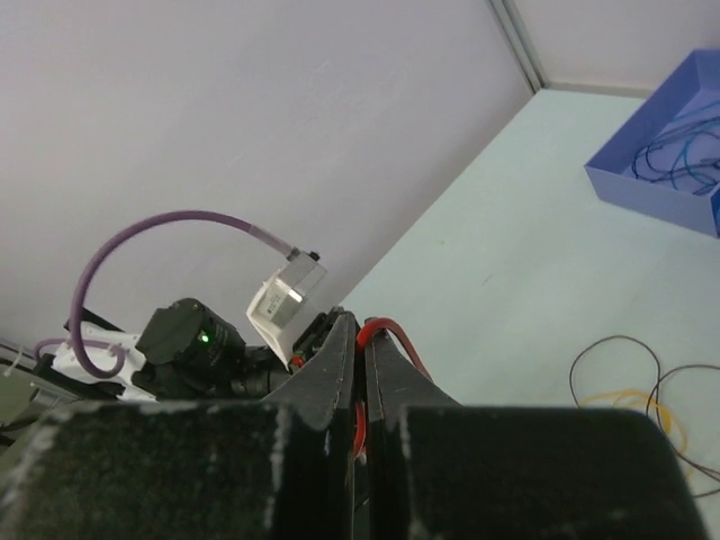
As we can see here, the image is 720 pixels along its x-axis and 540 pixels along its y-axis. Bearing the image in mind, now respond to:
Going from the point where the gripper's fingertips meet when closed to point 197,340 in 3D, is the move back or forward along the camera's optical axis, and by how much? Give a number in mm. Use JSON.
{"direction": "forward", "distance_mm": 166}

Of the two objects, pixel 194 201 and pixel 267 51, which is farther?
pixel 194 201

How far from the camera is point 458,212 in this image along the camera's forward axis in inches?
32.36

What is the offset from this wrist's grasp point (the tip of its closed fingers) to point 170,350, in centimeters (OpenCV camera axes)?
(-13.9, 3.9, 16.6)

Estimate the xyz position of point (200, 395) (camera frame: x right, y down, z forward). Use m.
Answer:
(-0.129, 0.096, 0.343)

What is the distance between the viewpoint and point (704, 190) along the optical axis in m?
0.544

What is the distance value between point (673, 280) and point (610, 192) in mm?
152

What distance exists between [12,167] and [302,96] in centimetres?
43.7

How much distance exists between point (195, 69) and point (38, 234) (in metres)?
0.346

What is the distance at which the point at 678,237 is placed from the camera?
536 millimetres

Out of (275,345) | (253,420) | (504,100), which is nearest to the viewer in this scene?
(253,420)

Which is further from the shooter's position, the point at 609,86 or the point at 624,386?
the point at 609,86

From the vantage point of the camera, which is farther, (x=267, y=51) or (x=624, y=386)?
(x=267, y=51)

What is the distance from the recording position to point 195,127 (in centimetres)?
69.2

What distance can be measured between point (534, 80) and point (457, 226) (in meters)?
0.376

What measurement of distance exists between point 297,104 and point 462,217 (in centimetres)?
35.1

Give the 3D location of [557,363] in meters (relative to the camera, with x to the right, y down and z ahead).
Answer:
(0.238, 0.113, 0.541)

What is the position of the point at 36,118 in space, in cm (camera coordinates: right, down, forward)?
(-45.5, -21.3, 60.2)

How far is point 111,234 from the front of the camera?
0.705 meters

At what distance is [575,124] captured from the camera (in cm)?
76.1

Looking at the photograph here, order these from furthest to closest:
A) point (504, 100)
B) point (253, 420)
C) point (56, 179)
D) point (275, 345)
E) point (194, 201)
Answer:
1. point (504, 100)
2. point (194, 201)
3. point (56, 179)
4. point (275, 345)
5. point (253, 420)

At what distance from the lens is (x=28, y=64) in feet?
1.890

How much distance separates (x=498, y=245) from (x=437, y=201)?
207 millimetres

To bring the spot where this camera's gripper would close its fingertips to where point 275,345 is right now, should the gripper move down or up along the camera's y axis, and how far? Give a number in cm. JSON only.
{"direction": "down", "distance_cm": 3.5}

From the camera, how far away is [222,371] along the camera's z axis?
33.5 cm

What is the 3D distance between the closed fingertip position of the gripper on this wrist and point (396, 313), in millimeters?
627

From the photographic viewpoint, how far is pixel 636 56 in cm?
68.8
